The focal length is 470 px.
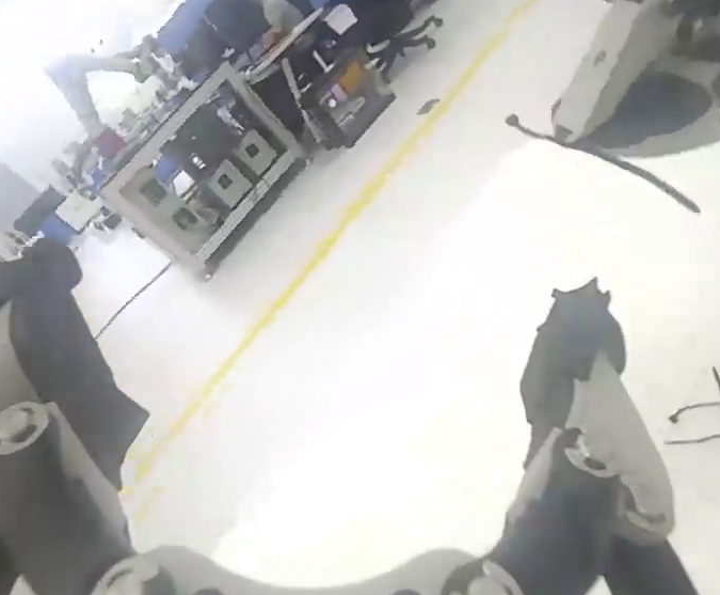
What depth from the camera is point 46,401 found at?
7.7 cm

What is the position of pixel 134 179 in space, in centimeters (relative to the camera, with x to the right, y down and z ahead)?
(-154.1, -79.7, 302.7)

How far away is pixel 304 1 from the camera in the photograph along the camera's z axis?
3.500m

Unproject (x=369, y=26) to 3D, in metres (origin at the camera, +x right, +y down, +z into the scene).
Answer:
(0.043, -2.123, 3.646)

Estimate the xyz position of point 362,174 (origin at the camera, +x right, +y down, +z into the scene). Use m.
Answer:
(-0.012, -0.713, 2.714)

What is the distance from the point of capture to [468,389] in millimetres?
499

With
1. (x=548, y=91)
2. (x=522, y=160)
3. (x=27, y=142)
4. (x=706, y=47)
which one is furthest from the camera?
(x=27, y=142)

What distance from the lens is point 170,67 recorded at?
3.279 meters

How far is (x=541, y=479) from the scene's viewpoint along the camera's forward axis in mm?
84

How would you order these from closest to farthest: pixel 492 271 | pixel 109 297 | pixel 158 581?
pixel 158 581 < pixel 492 271 < pixel 109 297

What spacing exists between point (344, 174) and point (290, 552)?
8.485 ft

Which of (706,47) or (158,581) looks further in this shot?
(706,47)

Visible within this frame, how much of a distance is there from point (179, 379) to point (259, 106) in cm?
190.7

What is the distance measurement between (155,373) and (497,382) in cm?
276.9

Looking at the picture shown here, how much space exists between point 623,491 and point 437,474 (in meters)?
0.397

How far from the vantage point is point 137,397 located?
2.780 meters

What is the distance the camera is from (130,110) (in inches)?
128.94

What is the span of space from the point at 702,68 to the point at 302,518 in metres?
0.508

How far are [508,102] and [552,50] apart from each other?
0.331 m

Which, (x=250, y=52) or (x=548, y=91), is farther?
(x=250, y=52)

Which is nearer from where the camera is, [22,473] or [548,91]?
[22,473]

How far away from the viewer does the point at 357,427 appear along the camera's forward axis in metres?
0.556

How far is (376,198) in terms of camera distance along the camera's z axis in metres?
2.439
